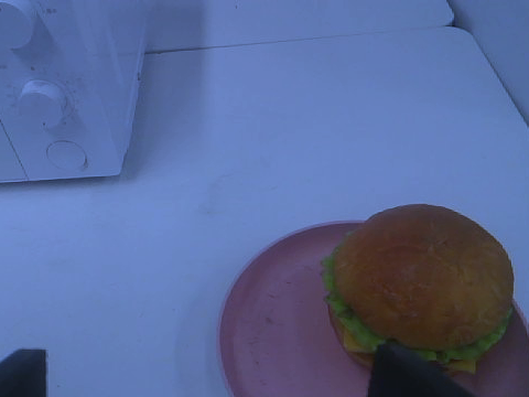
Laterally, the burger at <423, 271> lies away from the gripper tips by 13.0 cm right.
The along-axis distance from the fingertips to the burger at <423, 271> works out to 19.1 cm.
